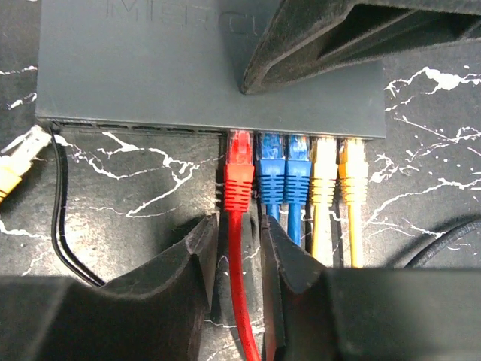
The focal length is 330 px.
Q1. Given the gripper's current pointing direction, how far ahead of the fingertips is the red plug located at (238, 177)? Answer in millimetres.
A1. 19 millimetres ahead.

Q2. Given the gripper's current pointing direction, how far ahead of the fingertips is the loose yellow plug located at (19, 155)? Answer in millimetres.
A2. 16 millimetres ahead.

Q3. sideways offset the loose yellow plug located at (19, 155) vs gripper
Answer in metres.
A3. Looks like 0.092 metres left.

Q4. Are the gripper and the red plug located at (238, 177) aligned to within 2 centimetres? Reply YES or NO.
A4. YES.

